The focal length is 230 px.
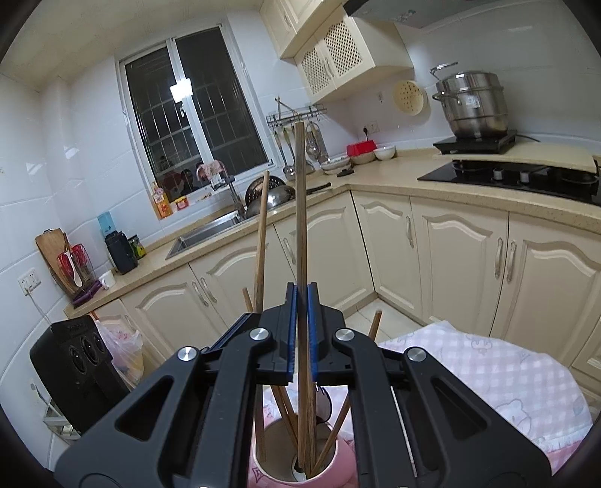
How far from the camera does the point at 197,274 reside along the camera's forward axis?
0.963 metres

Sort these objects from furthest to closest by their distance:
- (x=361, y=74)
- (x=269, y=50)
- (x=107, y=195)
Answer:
(x=269, y=50) > (x=107, y=195) > (x=361, y=74)

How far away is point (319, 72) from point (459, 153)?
1.111 metres

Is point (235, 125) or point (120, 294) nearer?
point (120, 294)

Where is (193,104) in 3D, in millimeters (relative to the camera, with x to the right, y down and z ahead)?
(-783, -906, 1353)

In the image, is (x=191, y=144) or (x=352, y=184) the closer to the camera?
(x=352, y=184)

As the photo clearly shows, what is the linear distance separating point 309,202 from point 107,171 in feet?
4.445

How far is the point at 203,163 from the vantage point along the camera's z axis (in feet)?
4.849

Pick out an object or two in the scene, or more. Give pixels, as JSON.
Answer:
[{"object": "pink cup", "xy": [330, 467]}, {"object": "pink checked cloth", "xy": [499, 375]}]

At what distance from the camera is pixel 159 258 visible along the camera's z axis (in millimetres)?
1045

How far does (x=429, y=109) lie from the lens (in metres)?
1.046

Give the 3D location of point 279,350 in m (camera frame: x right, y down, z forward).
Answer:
(-0.008, 0.040, 0.071)

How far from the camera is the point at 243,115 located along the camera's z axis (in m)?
1.509

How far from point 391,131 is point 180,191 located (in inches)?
60.26

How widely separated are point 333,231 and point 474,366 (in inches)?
39.12

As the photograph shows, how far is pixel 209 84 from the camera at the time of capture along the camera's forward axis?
1.353 m

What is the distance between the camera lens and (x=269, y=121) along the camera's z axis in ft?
4.905

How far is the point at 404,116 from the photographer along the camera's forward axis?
4.087ft
